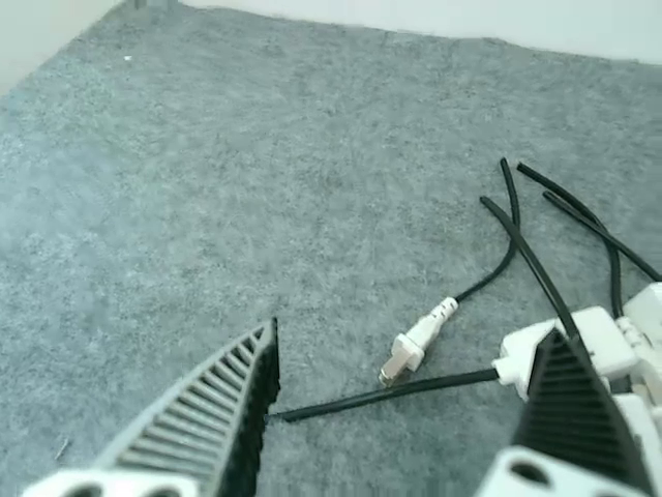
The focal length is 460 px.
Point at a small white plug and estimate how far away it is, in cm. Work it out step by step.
Position in the image: (410, 346)
Edges: (385, 385), (437, 306)
Size in the image = sqrt((437 - 385)^2 + (385 - 306)^2) = 95 px
True size: about 4.9 cm
Distance from the camera = focal length * true size / size in the image = 460 * 4.9 / 95 = 23.7 cm
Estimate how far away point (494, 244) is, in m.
0.266
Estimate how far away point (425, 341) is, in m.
0.222
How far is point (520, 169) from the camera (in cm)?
29.4
